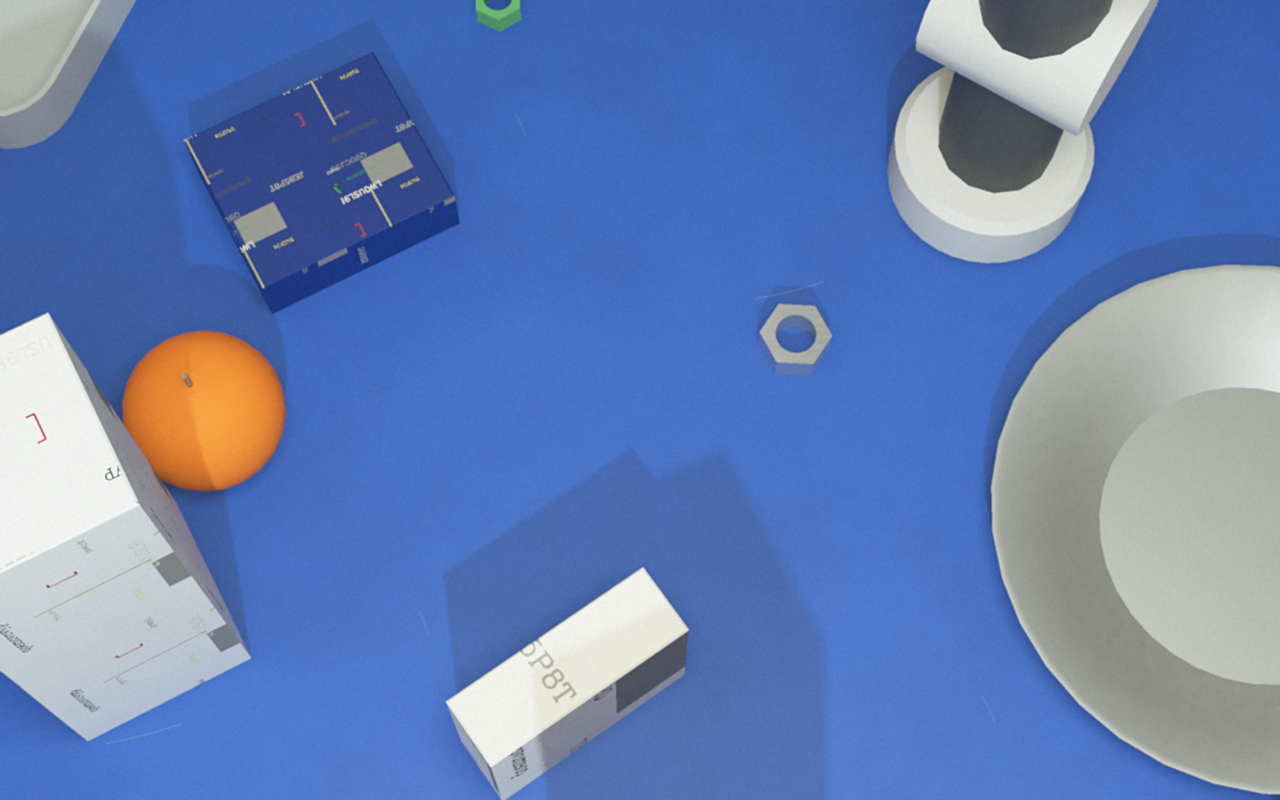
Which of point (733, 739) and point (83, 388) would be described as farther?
point (733, 739)

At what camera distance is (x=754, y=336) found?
873 mm

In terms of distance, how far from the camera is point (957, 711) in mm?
818

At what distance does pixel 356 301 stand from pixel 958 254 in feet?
0.826

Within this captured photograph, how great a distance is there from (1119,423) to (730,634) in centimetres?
18.1

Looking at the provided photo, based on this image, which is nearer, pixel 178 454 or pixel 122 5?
pixel 178 454

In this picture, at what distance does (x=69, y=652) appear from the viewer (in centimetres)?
71.8

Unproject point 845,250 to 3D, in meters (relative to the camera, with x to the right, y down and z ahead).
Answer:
(0.087, -0.063, 0.886)

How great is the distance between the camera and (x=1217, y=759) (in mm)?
792

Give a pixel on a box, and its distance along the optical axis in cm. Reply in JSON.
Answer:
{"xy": [93, 552], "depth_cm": 65.2}

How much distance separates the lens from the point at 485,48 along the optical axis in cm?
92.0

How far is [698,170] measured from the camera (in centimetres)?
89.9

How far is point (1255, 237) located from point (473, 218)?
331mm

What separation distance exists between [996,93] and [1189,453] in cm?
17.8

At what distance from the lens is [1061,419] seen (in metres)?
0.844

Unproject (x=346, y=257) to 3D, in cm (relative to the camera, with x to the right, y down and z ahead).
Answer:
(-12.0, -5.8, 86.3)

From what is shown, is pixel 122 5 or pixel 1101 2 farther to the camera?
pixel 122 5

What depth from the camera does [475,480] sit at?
33.48 inches
